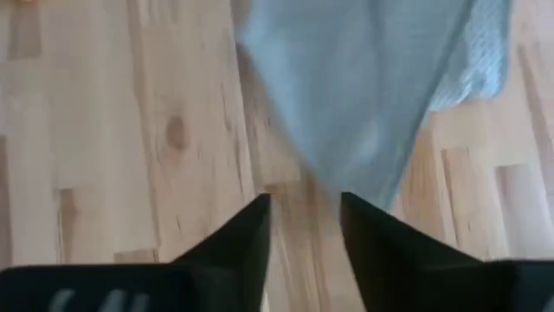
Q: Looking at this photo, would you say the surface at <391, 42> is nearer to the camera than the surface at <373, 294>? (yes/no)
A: No
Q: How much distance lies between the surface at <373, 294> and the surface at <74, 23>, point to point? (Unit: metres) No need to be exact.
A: Around 0.33 metres
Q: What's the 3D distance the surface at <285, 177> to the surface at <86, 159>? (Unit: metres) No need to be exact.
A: Around 0.18 metres
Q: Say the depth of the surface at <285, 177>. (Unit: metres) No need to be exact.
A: Around 0.25 metres
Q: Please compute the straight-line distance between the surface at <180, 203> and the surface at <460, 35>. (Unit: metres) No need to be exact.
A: Around 0.31 metres
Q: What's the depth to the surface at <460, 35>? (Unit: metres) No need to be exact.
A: Around 0.27 metres
